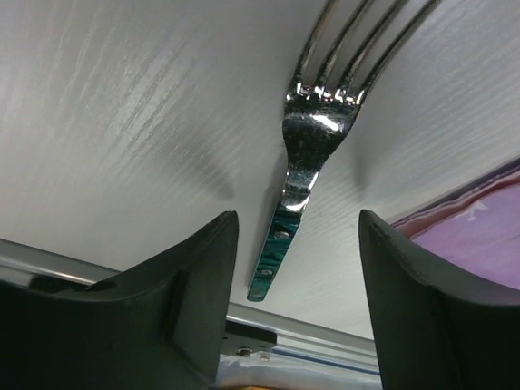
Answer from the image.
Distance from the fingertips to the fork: 2 inches.
